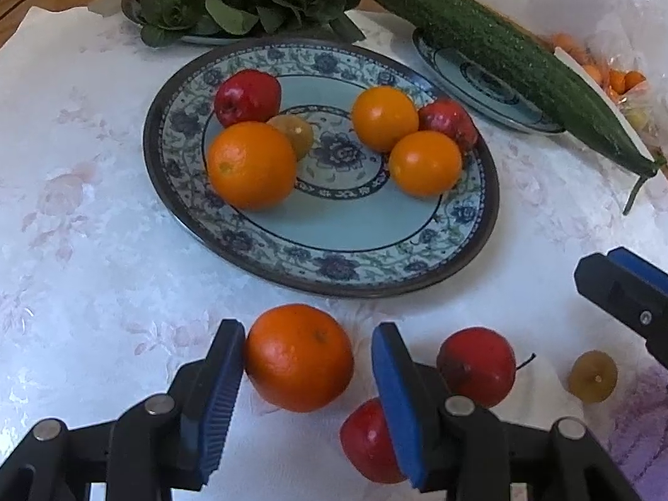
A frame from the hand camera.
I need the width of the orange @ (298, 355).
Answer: About 1.3 inches
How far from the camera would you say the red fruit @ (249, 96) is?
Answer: About 6.5 inches
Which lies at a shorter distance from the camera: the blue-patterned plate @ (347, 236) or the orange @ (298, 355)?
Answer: The orange
